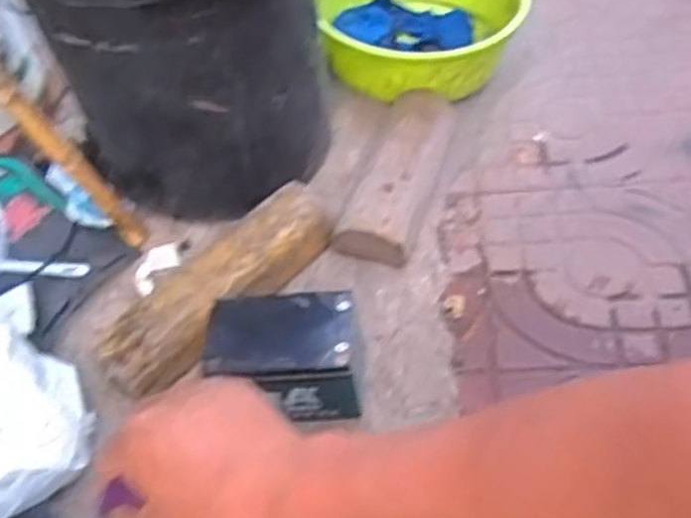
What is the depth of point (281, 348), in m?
0.767
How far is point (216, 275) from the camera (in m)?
0.864
